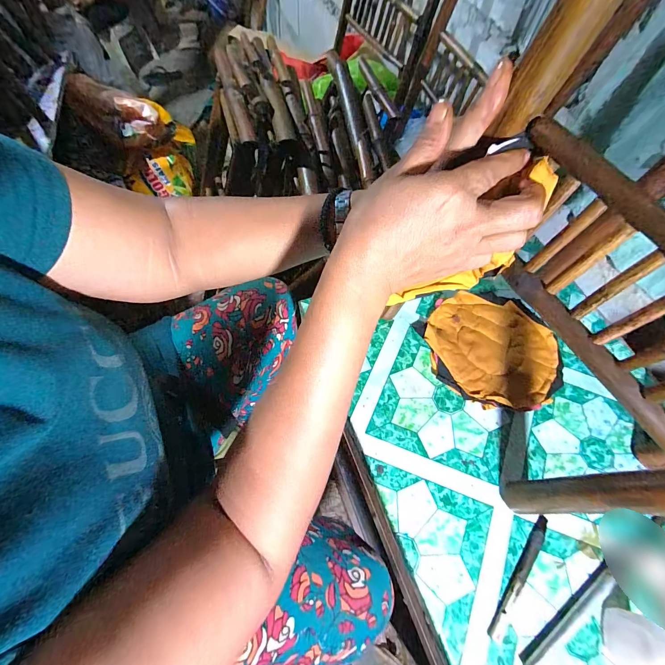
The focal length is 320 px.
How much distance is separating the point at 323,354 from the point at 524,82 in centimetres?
21.6

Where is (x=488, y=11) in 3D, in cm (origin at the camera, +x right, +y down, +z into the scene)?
(28.2, -57.8, 57.5)

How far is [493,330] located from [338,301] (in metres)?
0.310

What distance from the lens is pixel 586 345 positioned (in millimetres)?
231

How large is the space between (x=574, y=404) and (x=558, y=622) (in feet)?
0.766

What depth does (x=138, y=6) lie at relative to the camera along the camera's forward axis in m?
1.692

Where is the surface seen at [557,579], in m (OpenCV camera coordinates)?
(0.234, 0.256, 0.332)

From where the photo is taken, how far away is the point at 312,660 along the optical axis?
0.375 meters

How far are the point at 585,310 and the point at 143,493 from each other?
333 millimetres

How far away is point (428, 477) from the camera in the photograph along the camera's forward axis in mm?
366

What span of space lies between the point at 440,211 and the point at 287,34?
1845mm

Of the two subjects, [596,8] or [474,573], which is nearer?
[596,8]

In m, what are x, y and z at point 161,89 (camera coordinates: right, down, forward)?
(-1.019, -1.453, 1.908)

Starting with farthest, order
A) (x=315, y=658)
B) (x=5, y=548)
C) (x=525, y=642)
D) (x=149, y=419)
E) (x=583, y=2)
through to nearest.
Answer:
(x=315, y=658)
(x=525, y=642)
(x=149, y=419)
(x=583, y=2)
(x=5, y=548)

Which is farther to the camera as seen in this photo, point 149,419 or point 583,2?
point 149,419

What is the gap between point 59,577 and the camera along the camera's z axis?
152 millimetres

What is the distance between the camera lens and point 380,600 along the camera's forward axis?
0.409 meters

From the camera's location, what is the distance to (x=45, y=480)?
17.0cm

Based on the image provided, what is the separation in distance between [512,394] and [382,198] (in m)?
0.321

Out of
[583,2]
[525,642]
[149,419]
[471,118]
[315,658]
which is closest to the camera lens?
[583,2]

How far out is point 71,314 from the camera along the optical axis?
23.0cm

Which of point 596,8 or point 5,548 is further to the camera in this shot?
point 596,8

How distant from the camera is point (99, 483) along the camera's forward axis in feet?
0.646
